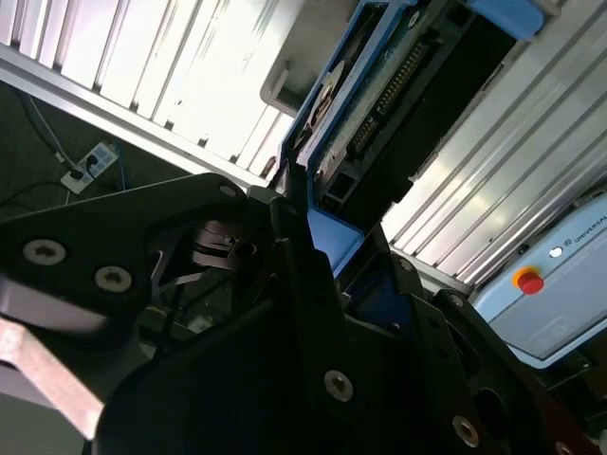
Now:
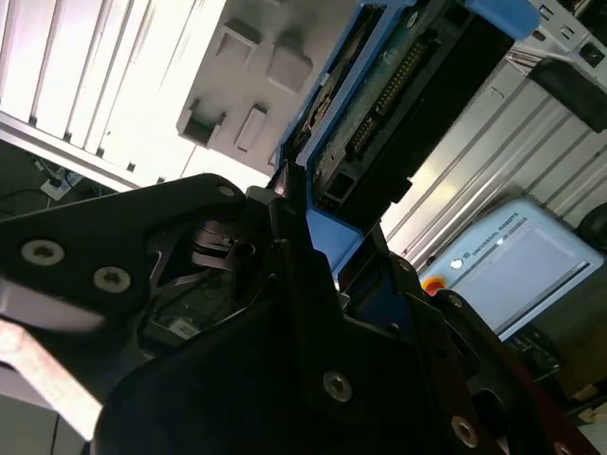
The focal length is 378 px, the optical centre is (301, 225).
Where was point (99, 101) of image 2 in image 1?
[173, 64]
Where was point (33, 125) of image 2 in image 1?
[97, 92]
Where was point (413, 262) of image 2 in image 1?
[496, 252]
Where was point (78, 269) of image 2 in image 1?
on the gripper
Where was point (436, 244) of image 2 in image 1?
[527, 231]
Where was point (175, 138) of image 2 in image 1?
[258, 107]
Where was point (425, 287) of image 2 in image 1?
[518, 278]
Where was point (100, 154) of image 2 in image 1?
[169, 127]
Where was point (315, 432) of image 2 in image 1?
on the gripper
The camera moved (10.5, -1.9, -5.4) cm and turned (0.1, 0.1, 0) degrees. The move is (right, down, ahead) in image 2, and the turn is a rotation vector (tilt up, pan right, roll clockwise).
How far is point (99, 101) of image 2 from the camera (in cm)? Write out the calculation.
Same point in image 1: (173, 64)
Lens distortion: small
Corrected for the turn = (173, 64) rotated by (-0.1, -0.1, 0) degrees = (172, 65)
Parallax in x = 172 − 99 = 73 px
Pixels from centre = 172 − 301 = -129 px
Depth = (focal length × move right − pixels from centre × move ahead) / parallax = (378 × 10.5 − (-129) × (-5.4)) / 73 = (3969 − 696.6) / 73 = 3272.4 / 73 = 44.8 cm
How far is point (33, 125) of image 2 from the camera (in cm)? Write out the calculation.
Same point in image 1: (97, 92)
Lens distortion: small
Corrected for the turn = (97, 92) rotated by (-0.1, -0.1, 0) degrees = (96, 93)
Parallax in x = 96 − 33 = 63 px
Pixels from centre = 96 − 301 = -205 px
Depth = (focal length × move right − pixels from centre × move ahead) / parallax = (378 × 10.5 − (-205) × (-5.4)) / 63 = (3969 − 1107) / 63 = 2862 / 63 = 45.4 cm
